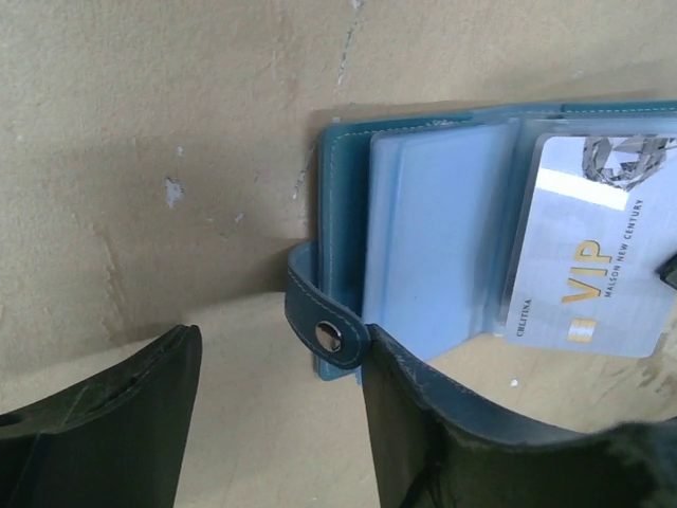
what is distance of pixel <122, 267> to the camera
In inches, please.
Answer: 5.3
Where along the depth axis is pixel <391, 359>, counting from the camera? In inches, please.
Answer: 4.3
From where the camera stands, is pixel <273, 64> or pixel <518, 87> closer?
Answer: pixel <273, 64>
How far would I have to move to get from pixel <122, 267> to pixel <518, 87> in a straight line? In inches, please.
Answer: 6.1
Find the depth of pixel <79, 64>. In inches, please.
Answer: 4.3
What distance is pixel <378, 32> from the camera at? In inches, please.
Answer: 5.6
